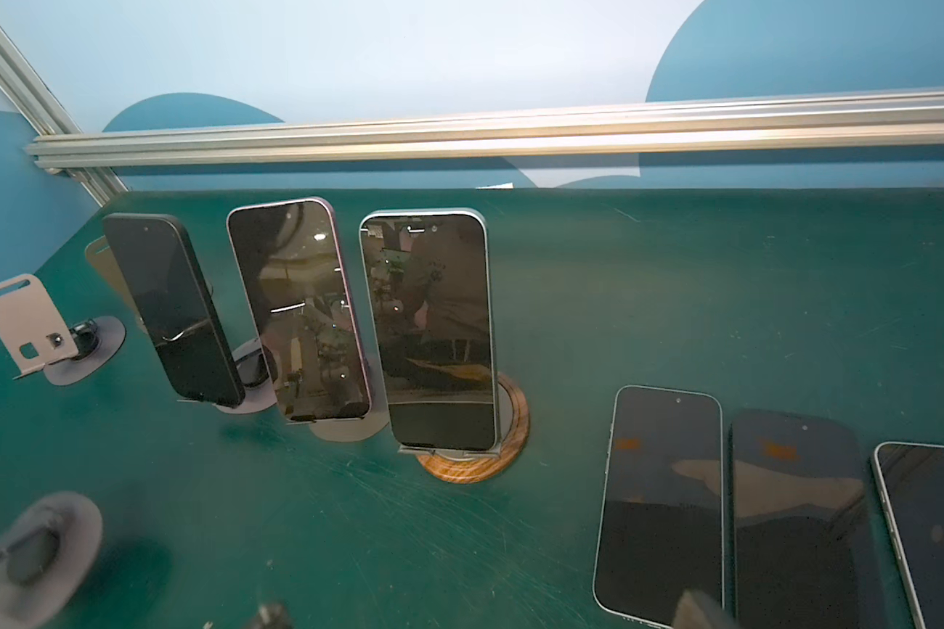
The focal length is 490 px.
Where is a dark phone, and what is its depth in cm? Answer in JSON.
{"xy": [149, 241], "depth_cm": 33.7}
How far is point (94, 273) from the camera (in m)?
0.611
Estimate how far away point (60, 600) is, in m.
0.315
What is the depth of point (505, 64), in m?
0.484
